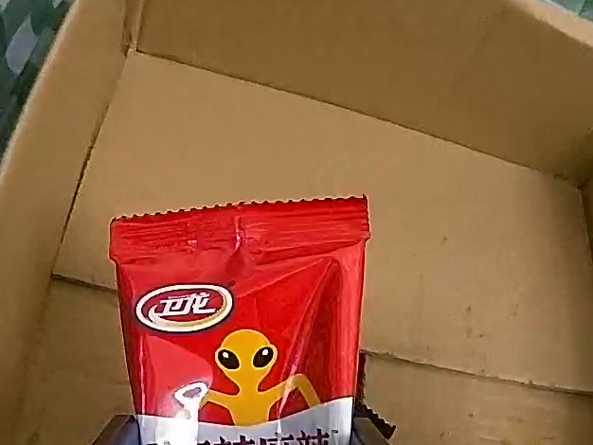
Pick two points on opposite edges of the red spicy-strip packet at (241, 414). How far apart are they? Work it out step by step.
True span ≈ 4.5 cm
Edges: (139, 417), (351, 412)
Apparent span = √((351 − 139)² + (417 − 412)²) = 212 px
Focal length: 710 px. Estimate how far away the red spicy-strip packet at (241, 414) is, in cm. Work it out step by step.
Distance from the camera = focal length × true span / apparent span = 710 × 4.5 / 212 = 15.1 cm
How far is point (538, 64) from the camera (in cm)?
30.4
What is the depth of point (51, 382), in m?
0.257
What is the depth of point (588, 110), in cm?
32.0
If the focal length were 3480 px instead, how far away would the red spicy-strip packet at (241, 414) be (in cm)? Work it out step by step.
Distance from the camera = focal length × true span / apparent span = 3480 × 4.5 / 212 = 73.9 cm
